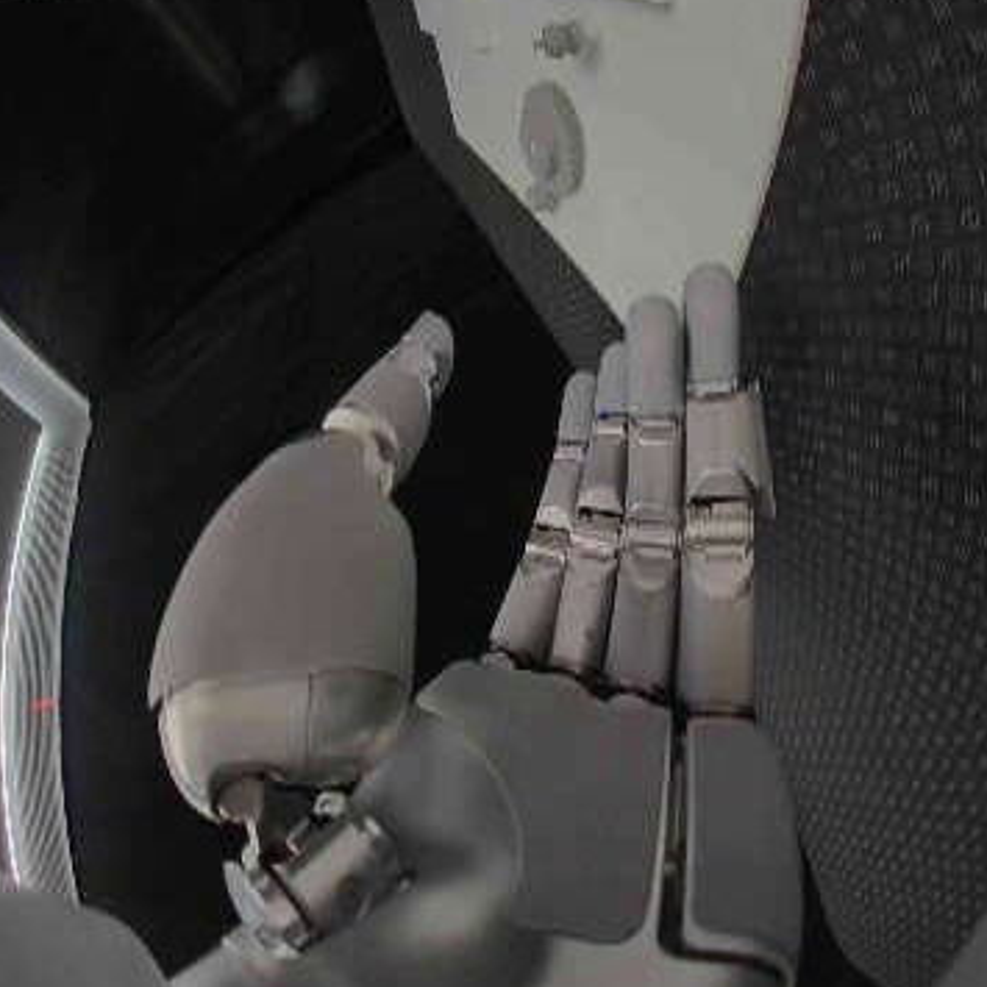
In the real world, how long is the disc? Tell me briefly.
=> around 7.3 centimeters
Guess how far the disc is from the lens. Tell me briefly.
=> 19.0 centimeters.
